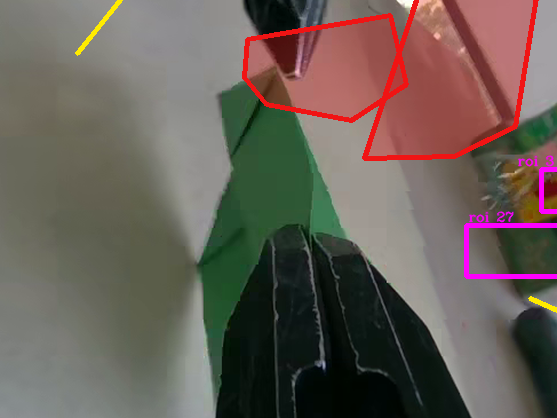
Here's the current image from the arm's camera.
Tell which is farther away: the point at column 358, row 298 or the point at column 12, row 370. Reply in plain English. The point at column 12, row 370, it's more distant.
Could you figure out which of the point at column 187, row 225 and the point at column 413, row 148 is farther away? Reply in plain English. The farther one is the point at column 413, row 148.
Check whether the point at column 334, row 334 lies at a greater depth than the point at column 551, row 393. No
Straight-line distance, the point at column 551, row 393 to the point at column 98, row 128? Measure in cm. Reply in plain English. Around 36.7 cm.
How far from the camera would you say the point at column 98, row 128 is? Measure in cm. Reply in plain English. It's roughly 16.5 cm from the lens.
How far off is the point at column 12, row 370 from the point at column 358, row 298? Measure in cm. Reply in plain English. They're about 9.8 cm apart.
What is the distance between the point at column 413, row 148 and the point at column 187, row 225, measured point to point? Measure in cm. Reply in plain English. It comes to 28.9 cm.
